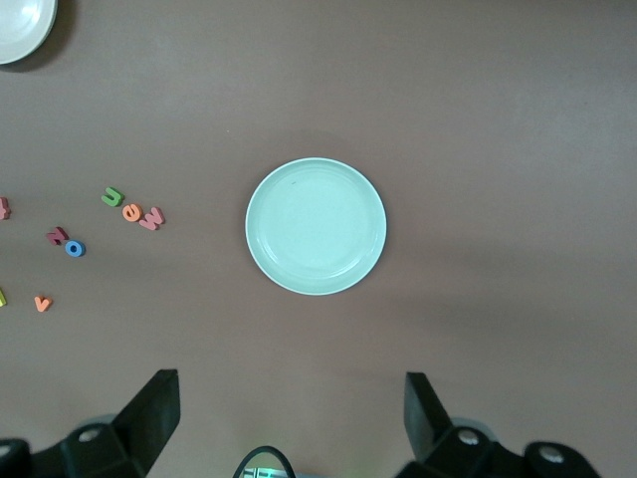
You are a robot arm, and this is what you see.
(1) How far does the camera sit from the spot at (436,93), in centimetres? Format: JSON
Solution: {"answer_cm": 51.7}
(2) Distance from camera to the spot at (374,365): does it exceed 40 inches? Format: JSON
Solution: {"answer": false}
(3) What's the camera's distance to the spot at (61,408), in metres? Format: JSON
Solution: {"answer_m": 0.663}
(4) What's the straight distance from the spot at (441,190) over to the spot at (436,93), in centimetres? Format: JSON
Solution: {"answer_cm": 13.2}
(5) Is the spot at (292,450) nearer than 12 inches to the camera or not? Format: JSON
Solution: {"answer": false}
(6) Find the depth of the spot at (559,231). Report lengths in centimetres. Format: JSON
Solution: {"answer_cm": 55.5}
